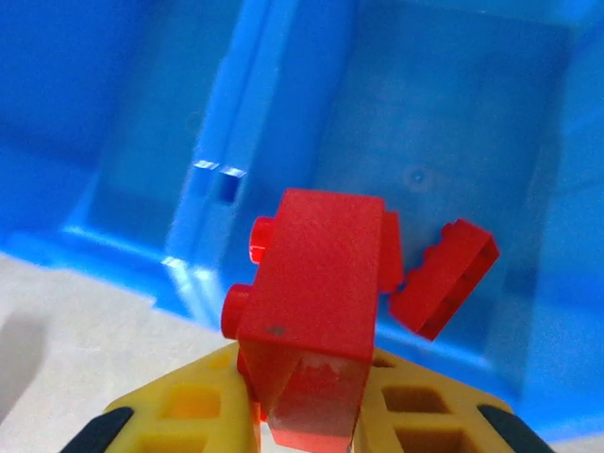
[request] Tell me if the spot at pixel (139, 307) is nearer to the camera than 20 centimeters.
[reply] No.
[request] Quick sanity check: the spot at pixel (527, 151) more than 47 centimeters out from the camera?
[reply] No.
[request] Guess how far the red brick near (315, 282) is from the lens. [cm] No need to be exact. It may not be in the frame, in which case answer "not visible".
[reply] Approximately 7 centimeters.
